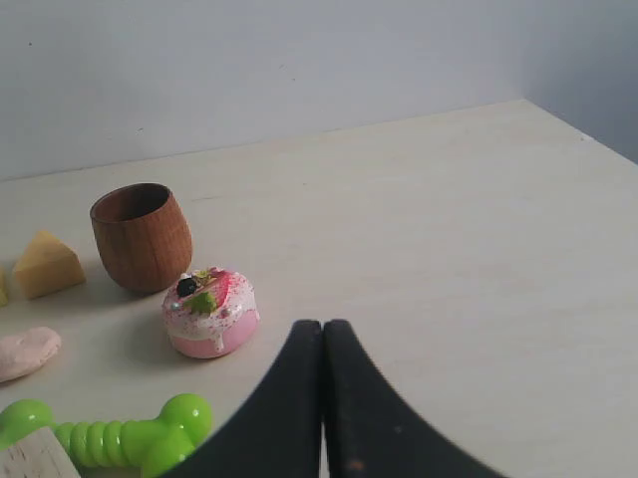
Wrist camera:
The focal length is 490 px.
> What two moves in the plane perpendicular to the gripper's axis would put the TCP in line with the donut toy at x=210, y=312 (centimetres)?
7.3 centimetres left; 10.4 centimetres down
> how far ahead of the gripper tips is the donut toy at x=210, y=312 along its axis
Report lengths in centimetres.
Roughly 19.5 centimetres
